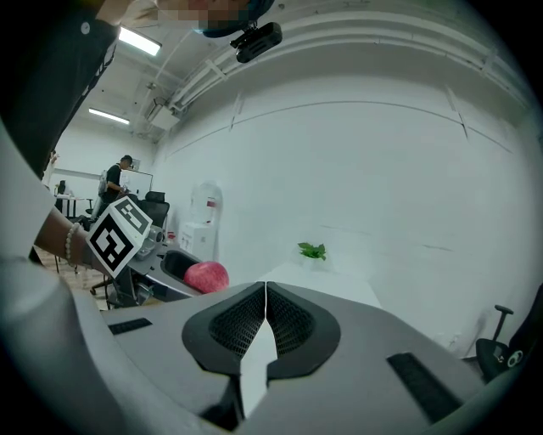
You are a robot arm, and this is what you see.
| Euclidean the spot at (265, 111)–the apple at (206, 277) (cm) | 153 |
| the spot at (215, 106) depth (from camera) (cm) | 158 |
| range the spot at (215, 106) to the spot at (196, 213) (cm) | 179 |
| depth of the apple at (206, 277) (cm) | 17 |
| distant one of the spot at (206, 125), the spot at (171, 135) | spot at (171, 135) |
| estimated depth of the spot at (281, 102) (cm) | 105 |
| depth offset the spot at (265, 111) relative to the spot at (312, 177) (cm) | 22 |
